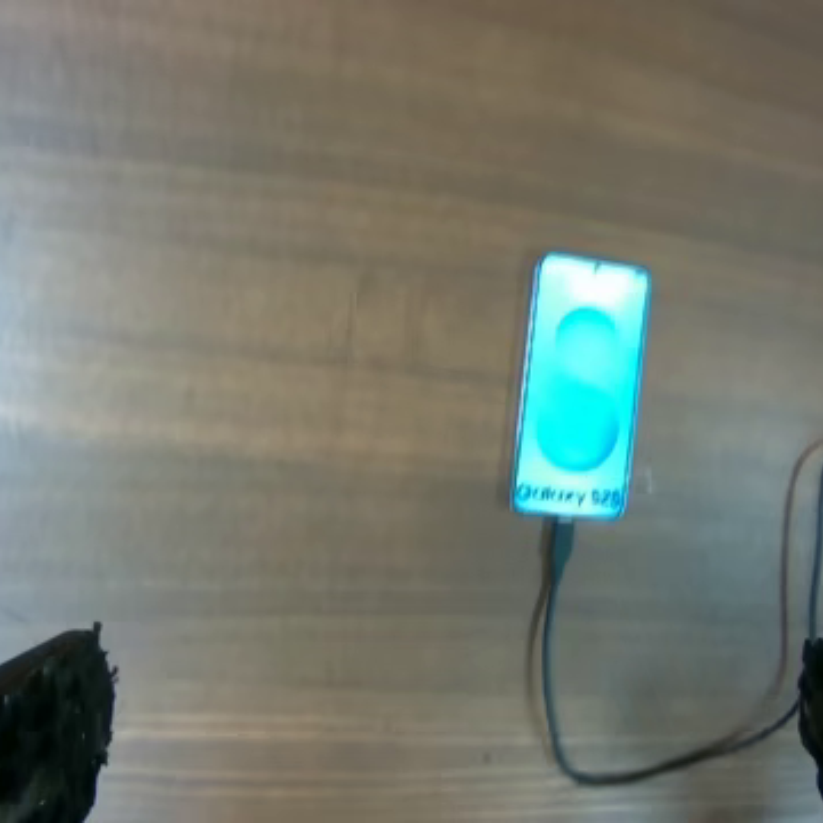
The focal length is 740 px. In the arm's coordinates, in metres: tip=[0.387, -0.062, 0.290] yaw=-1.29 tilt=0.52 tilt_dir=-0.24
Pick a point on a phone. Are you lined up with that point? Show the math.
Phone: at (588, 293)
Where the gripper would land: (308, 472)
Gap right in the picture ≈ 0.154 m
Gap up in the picture ≈ 0.099 m
Picture right, in the arm's axes = (cos(yaw), sin(yaw)) = (cos(-1.29), sin(-1.29)) = (0.277, -0.961)
Picture up, in the arm's axes = (-sin(yaw), cos(yaw)) = (0.961, 0.277)
Move = gap right × picture right + gap up × picture up = 0.154 × (0.277, -0.961) + 0.099 × (0.961, 0.277) = (0.138, -0.121) m
Target = tip + move = (0.387, -0.062) + (0.138, -0.121) = (0.525, -0.183) m
Length of the move = √(0.138² + (-0.121)²) = 0.184 m
Lined up (within 0.02 m)? 0.184 ≥ 0.02, so no
